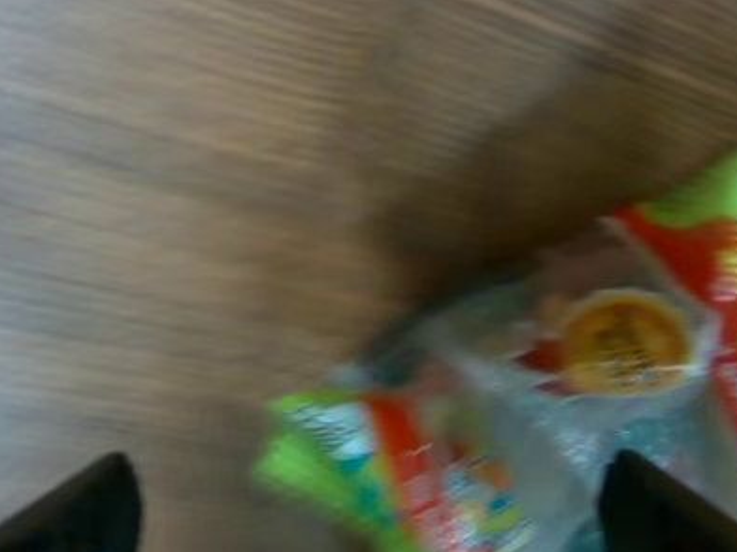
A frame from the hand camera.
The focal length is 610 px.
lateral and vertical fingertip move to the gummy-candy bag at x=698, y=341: 6.0 cm right, 1.2 cm up
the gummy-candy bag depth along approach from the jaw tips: 2.3 cm
